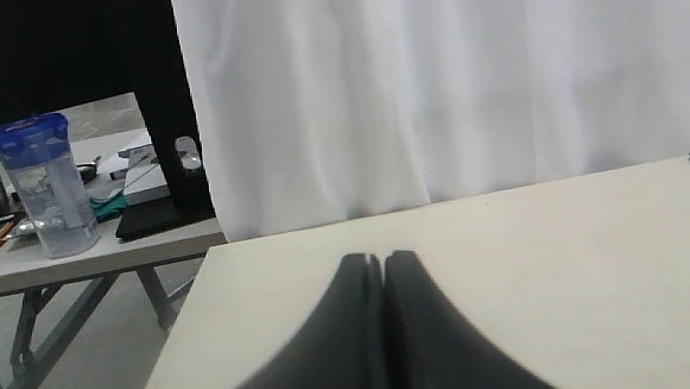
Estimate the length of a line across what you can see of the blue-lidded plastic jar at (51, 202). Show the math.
Real span ≈ 18.2 cm
Opposite edges: (27, 119), (67, 255)
Span in pixels = √((67 - 27)² + (255 - 119)²) = 142 px
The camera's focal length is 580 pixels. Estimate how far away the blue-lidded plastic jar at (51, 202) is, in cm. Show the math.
Depth = focal length · real span / span in pixels = 580 · 18.2 / 142 = 74.3 cm
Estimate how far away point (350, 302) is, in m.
0.09
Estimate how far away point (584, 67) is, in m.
0.68
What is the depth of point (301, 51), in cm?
63.6
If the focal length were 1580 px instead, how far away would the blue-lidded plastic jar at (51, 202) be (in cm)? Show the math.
Depth = focal length · real span / span in pixels = 1580 · 18.2 / 142 = 202.5 cm
